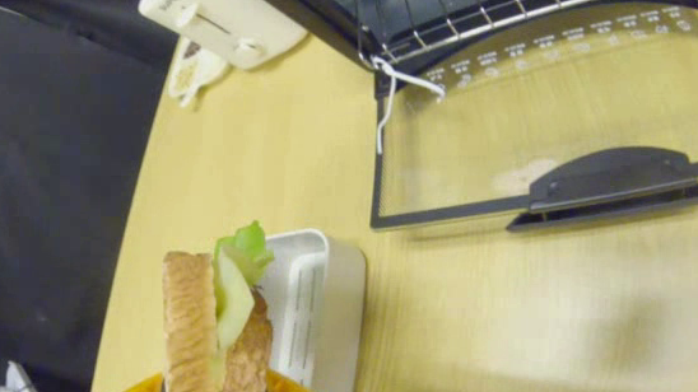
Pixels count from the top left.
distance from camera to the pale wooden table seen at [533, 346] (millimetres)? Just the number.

181

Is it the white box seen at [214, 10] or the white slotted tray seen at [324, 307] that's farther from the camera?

white box

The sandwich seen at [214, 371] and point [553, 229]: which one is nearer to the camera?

sandwich seen at [214, 371]

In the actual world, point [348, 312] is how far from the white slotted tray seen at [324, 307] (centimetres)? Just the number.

2.3

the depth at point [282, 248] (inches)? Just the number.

10.9

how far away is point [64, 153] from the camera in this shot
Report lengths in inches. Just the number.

28.3

